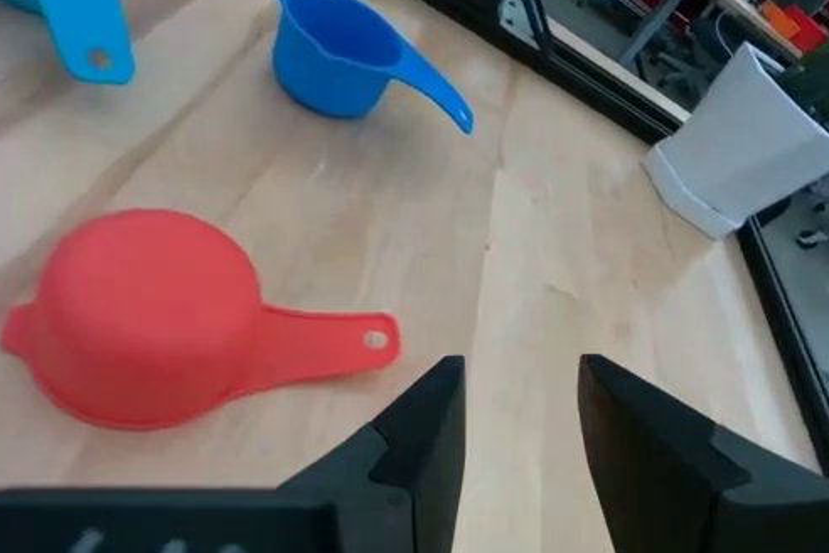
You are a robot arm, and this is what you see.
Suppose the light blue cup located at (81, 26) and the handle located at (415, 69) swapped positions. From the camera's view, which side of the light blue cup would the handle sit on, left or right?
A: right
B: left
B: left

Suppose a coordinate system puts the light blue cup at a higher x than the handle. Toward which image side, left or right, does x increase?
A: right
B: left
B: left

